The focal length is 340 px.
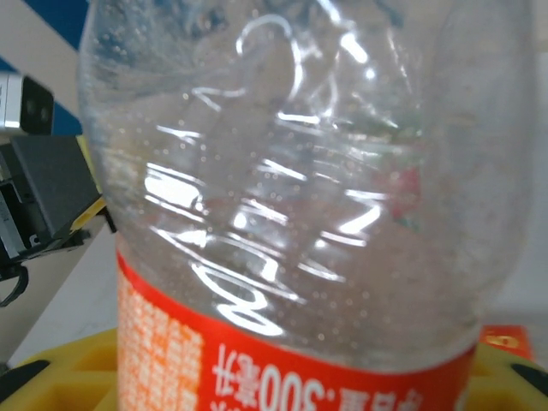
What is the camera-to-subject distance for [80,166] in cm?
19.0

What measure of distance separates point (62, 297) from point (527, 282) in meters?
0.736

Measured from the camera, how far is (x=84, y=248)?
28.64 inches

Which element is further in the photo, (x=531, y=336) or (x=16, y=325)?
(x=16, y=325)

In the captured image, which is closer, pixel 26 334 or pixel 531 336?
pixel 531 336

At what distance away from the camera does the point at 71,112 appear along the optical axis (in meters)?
0.693

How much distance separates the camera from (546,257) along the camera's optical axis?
0.302 metres

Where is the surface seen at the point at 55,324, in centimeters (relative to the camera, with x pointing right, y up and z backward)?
(-39.8, -21.9, -61.1)

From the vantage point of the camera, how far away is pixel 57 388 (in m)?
0.055

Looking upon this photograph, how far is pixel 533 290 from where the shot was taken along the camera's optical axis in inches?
11.53

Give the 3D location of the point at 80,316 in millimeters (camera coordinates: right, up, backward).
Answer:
(-339, -196, -589)

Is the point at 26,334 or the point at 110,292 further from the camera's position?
the point at 26,334

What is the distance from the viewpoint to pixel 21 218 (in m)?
0.190

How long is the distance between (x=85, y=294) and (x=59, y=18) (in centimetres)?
53.6

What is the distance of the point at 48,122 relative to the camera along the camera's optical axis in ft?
0.865

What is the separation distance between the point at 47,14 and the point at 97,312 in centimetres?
56.9

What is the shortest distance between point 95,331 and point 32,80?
1.439 feet

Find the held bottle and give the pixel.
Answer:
(290,197)
